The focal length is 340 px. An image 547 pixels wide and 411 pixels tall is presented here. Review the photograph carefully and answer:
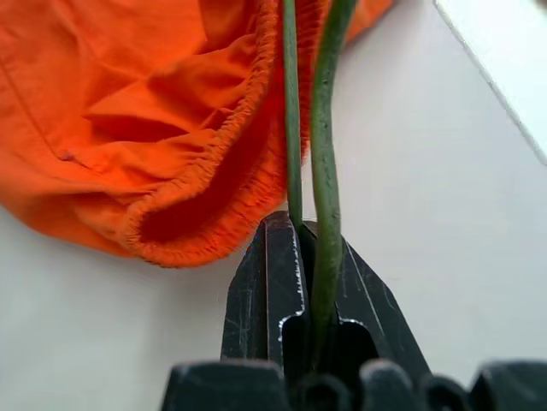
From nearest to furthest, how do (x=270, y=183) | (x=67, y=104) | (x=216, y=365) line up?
(x=216, y=365), (x=270, y=183), (x=67, y=104)

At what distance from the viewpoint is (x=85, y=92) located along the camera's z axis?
0.600 ft

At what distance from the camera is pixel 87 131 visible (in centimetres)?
17.3

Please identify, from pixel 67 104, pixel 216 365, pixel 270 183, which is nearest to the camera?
pixel 216 365

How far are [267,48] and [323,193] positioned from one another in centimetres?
5.3

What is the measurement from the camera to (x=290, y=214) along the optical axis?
0.278ft

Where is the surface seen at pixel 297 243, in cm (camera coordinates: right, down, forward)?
(0.6, 0.8, 7.2)

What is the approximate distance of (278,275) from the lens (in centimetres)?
6.4

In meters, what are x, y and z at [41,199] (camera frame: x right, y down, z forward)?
(-0.085, -0.002, 0.125)

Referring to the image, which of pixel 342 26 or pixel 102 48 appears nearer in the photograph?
pixel 342 26

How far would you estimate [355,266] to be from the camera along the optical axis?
2.67 inches

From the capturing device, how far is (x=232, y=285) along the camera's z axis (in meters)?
0.066

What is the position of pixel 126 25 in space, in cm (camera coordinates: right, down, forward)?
(-8.6, -10.8, 20.2)

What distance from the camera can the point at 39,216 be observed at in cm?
12.8

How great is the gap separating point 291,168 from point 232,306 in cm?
4.0

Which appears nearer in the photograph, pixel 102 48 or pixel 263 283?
pixel 263 283

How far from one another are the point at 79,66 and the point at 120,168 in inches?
3.24

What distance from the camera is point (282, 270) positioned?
65 millimetres

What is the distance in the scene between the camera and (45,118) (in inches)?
6.78

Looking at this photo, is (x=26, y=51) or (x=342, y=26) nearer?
(x=342, y=26)

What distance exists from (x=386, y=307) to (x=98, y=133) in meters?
0.166
